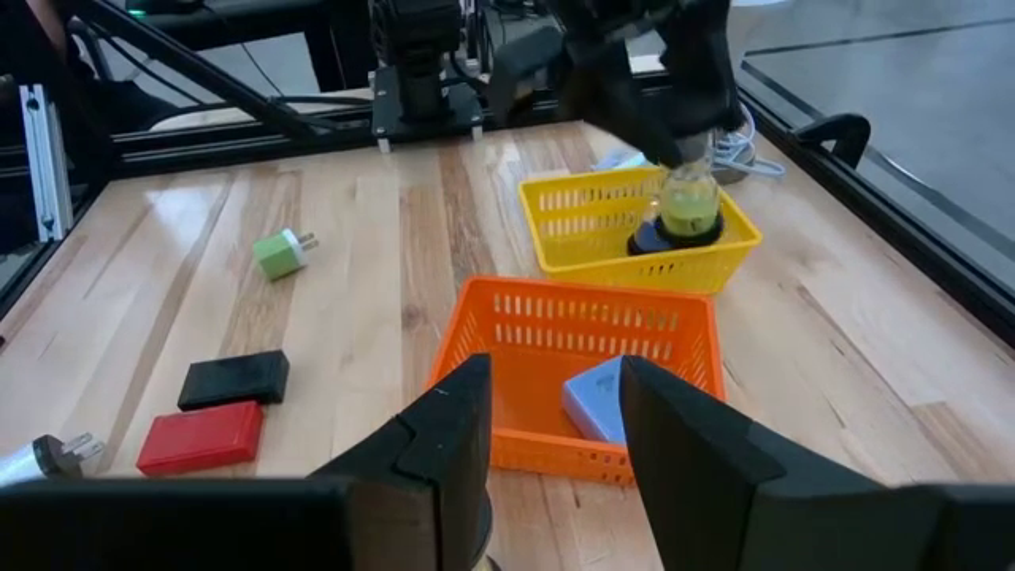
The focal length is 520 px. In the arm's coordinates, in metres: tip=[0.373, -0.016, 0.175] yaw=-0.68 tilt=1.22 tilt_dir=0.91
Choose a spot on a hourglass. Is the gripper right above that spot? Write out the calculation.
Hourglass: pixel (690, 206)
Going straight down, the gripper lands: below the image
Gap right in the image ≈ 0.109 m
Gap up in the image ≈ 0.232 m
Image right, in the arm's axes = (cos(yaw), sin(yaw)) = (cos(-0.68), sin(-0.68)) = (0.778, -0.629)
Image up, in the arm's axes = (-sin(yaw), cos(yaw)) = (0.629, 0.778)
Move = gap right · image right + gap up · image up = 0.109 · (0.778, -0.629) + 0.232 · (0.629, 0.778) = (0.231, 0.112) m
Target = tip + move = (0.373, -0.016) + (0.231, 0.112) = (0.604, 0.096) m
Distance to move = √(0.231² + 0.112²) = 0.257 m
Lined up (within 0.02 m)? 0.257 ≥ 0.02, so no
